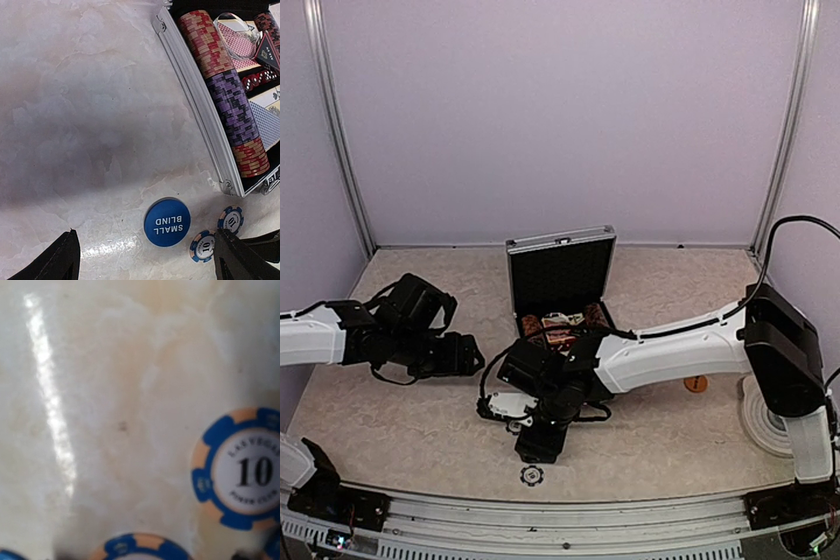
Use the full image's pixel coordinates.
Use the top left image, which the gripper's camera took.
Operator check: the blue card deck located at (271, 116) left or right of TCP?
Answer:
Right
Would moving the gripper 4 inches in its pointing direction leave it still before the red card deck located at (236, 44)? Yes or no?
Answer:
Yes
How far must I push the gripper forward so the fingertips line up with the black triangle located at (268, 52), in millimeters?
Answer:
184 millimeters
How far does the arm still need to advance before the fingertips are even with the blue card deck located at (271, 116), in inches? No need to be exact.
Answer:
6 inches
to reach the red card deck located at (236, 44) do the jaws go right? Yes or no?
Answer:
Yes
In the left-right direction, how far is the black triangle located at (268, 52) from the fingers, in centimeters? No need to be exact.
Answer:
Right by 16 centimeters
